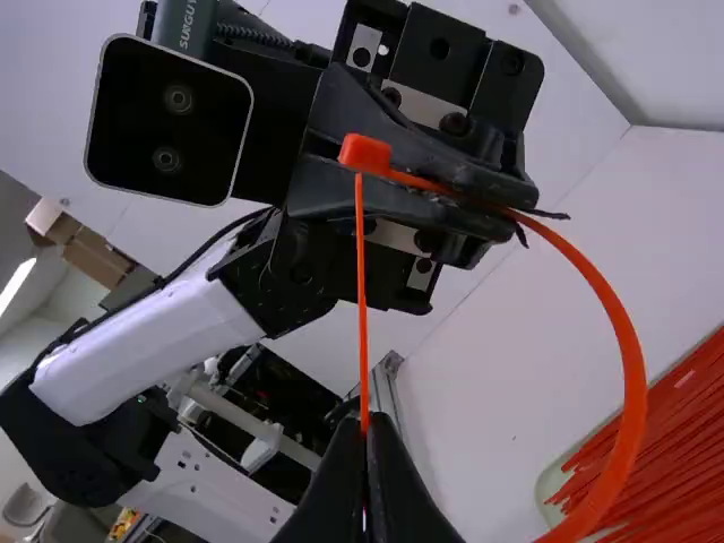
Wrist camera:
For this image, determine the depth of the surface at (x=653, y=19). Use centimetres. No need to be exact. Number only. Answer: 58
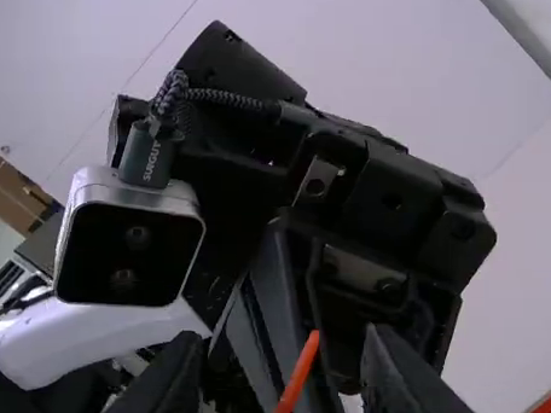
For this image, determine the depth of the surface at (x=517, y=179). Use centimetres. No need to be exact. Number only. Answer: 81
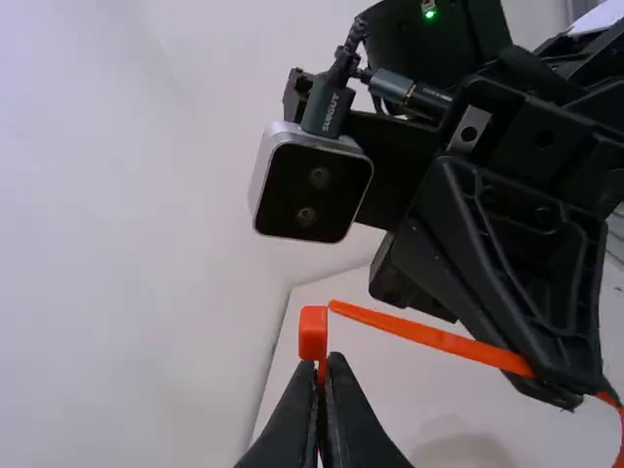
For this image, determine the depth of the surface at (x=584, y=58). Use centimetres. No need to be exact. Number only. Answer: 21
